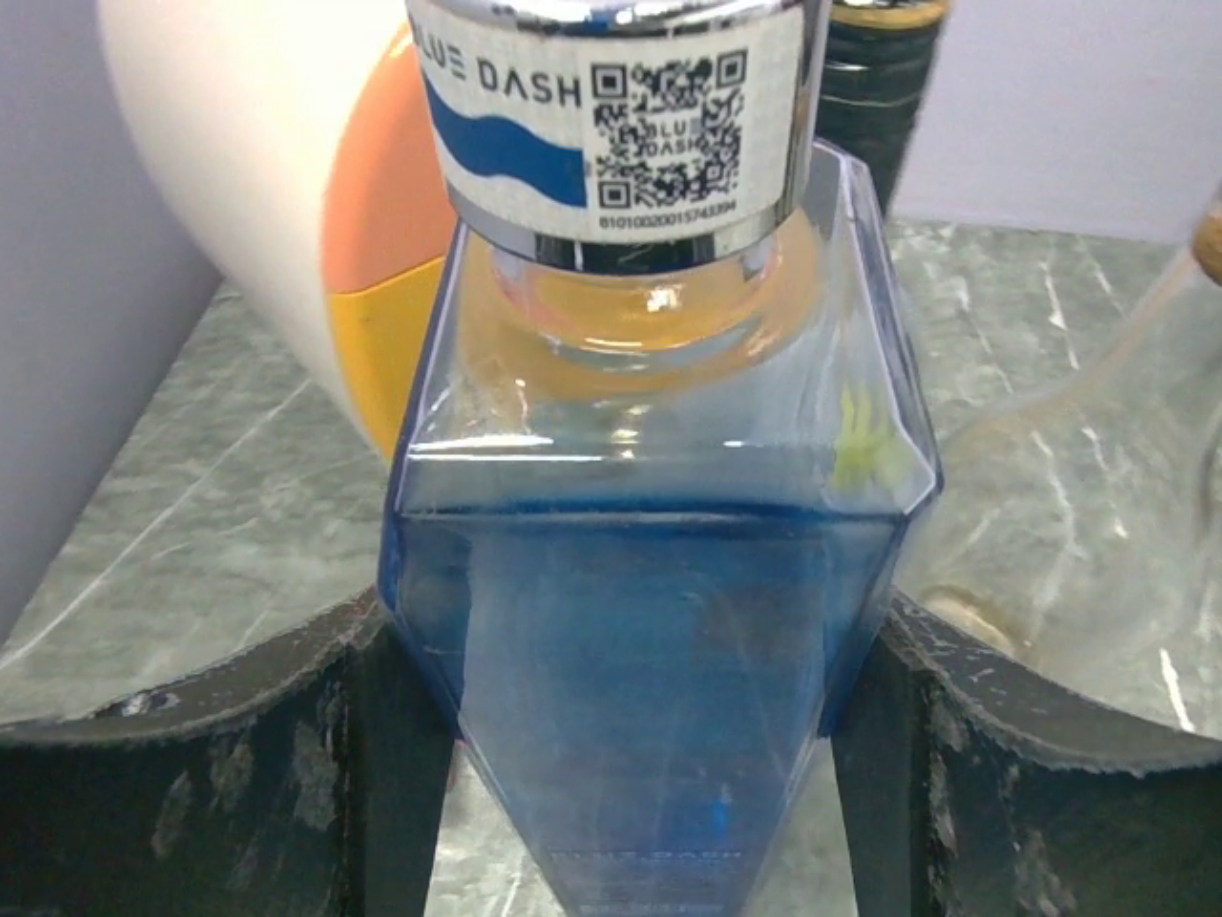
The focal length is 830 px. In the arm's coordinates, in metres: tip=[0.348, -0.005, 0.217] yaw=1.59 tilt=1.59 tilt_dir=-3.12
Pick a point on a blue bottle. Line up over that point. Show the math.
Blue bottle: at (640, 478)
Spot straight below the gripper: (626, 864)
Error right in the image ≈ -0.003 m
Error up in the image ≈ -0.037 m (measured parallel to the ground, though from here the point appears above the landing spot)
Image right, in the arm's axes = (cos(yaw), sin(yaw)) = (cos(1.59), sin(1.59)) = (-0.019, 1.000)
Image up, in the arm's axes = (-sin(yaw), cos(yaw)) = (-1.000, -0.019)
Move = error right × image right + error up × image up = -0.003 × (-0.019, 1.000) + (-0.037) × (-1.000, -0.019) = (0.037, -0.002) m
Target = tip + move = (0.348, -0.005) + (0.037, -0.002) = (0.385, -0.007) m
Distance to move = √(0.037² + (-0.002)²) = 0.037 m
Lined up already (within 0.02 m)? 0.037 ≥ 0.02, so no
